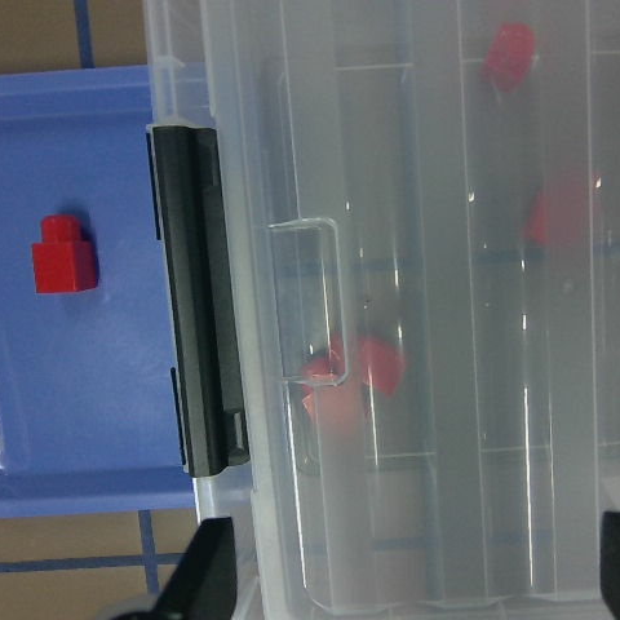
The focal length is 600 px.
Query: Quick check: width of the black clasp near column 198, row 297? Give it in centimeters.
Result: Somewhere near 2.9 centimeters.
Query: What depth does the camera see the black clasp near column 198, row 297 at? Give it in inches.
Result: Roughly 11.2 inches from the viewpoint.
